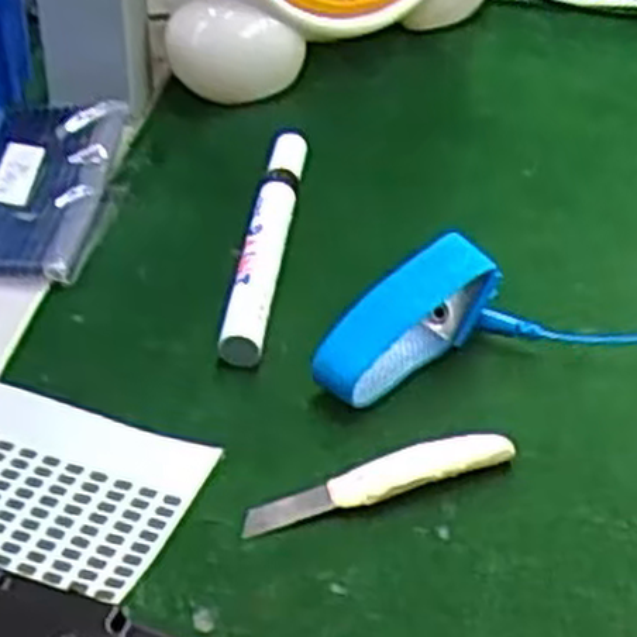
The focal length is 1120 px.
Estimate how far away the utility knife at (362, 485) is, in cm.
34.0
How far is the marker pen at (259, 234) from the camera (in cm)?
43.4
